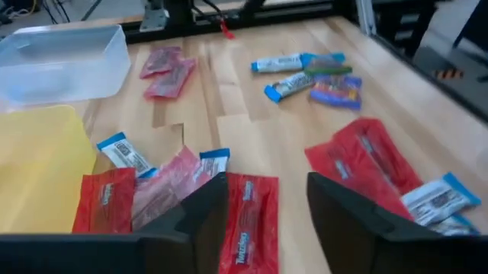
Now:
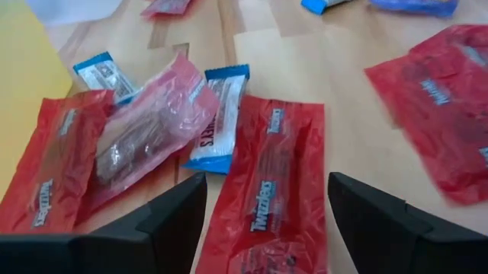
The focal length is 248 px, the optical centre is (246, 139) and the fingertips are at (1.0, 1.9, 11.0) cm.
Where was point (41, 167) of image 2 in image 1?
[92, 228]
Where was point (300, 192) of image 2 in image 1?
[264, 238]
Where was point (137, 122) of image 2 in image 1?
[159, 194]
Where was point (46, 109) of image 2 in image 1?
[86, 183]
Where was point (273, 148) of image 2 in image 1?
[247, 209]
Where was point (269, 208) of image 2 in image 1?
[245, 249]
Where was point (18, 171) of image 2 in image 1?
[74, 231]
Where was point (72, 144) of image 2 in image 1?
[113, 211]
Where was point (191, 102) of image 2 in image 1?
[194, 181]
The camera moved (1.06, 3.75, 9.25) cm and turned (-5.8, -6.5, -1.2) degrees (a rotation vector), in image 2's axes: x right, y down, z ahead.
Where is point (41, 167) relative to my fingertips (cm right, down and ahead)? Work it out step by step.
Same point in image 1: (92, 228)
Lens distortion: small
Without the rotation = (92, 228) rotated by (5.8, 6.5, 1.2) degrees = (131, 194)
Parallax in x = 131 − 41 = 90 px
Pixels from centre = 131 − 246 = -115 px
Depth = (focal length × move right − pixels from centre × move ahead) / parallax = (248 × 1.06 − (-115) × 9.25) / 90 = (262.88 − (-1063.75)) / 90 = 1326.63 / 90 = 14.7 cm
Right of the camera ≈ -12.3 cm
Down from the camera ≈ 1.7 cm
Offset = (right, down, depth) − fingertips = (-12.3, 1.7, 14.7) − (1.0, 1.9, 11.0) = (-13.3, -0.2, 3.7) cm
If I closed now, would that point be between the fingertips? no
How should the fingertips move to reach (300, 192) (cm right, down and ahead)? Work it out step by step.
Same point in image 1: (264, 238)
Lens distortion: small
Without the rotation = (264, 238) rotated by (5.8, 6.5, 1.2) degrees = (290, 212)
Parallax in y = 212 − 192 = 20 px
Pixels from centre = 212 − 139 = 73 px
Depth = (focal length × move down − pixels from centre × move ahead) / parallax = (248 × 3.75 − 73 × 9.25) / 20 = (930 − 675.25) / 20 = 254.75 / 20 = 12.7 cm
Right of the camera = (x − centre x) × depth / focal length = (300 − 246) × 12.7 / 248 = 2.8 cm
Down from the camera = (y − centre y) × depth / focal length = (192 − 139) × 12.7 / 248 = 2.7 cm
Offset = (right, down, depth) − fingertips = (2.8, 2.7, 12.7) − (1.0, 1.9, 11.0) = (1.8, 0.8, 1.7) cm
If I closed now, would that point be between the fingertips? maybe
